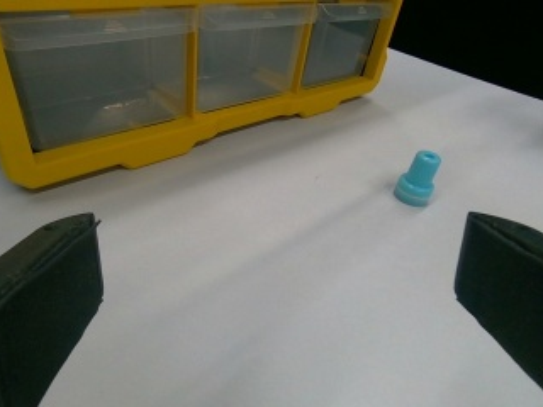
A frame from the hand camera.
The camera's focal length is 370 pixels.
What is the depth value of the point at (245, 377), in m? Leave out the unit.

0.161

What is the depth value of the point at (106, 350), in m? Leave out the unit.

0.158

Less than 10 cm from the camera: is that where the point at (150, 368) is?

no

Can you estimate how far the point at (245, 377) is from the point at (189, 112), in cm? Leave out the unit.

20.2

